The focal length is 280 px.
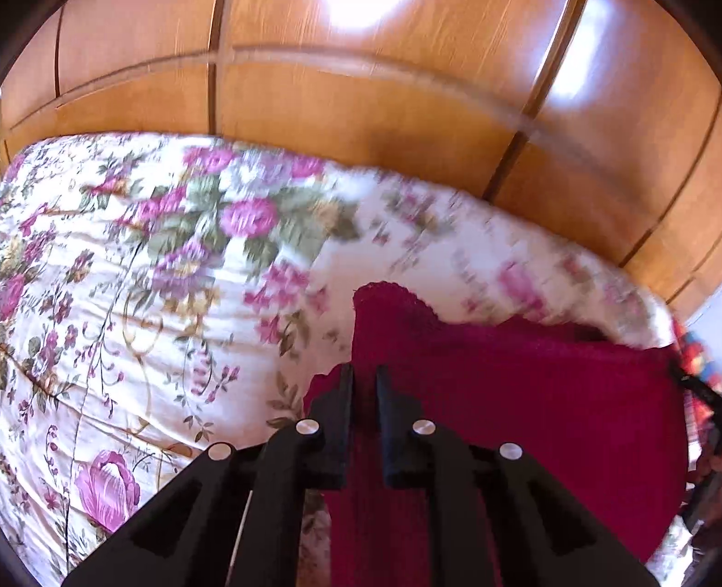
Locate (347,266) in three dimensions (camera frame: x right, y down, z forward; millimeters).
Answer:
(-10, -21, 217)

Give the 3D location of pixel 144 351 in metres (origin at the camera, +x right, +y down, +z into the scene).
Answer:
(-0.139, 0.036, 0.140)

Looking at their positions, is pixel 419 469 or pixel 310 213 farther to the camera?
pixel 310 213

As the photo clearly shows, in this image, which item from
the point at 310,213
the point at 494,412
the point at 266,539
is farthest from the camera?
the point at 310,213

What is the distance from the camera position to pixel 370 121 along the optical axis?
295mm

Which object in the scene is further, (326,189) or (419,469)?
(326,189)

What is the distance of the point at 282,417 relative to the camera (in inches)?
5.48

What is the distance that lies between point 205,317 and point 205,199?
130mm

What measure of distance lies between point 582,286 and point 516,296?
15.0 cm

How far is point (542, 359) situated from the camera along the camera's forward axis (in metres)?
0.162

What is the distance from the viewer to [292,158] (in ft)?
0.933

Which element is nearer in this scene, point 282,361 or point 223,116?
point 282,361

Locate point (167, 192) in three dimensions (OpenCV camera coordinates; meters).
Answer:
(-0.197, -0.105, 0.227)

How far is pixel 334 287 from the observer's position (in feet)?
0.666

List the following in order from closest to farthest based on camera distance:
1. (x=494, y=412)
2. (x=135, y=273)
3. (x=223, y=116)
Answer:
(x=494, y=412), (x=135, y=273), (x=223, y=116)

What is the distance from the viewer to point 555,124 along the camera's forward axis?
0.254 meters

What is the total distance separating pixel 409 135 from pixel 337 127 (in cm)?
8.9

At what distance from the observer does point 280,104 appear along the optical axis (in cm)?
28.0

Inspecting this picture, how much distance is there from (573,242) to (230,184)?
52.4 centimetres

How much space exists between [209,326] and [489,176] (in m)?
0.368

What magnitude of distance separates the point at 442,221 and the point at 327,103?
19.5 cm

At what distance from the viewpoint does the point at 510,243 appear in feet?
0.934

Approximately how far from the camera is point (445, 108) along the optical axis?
272 millimetres
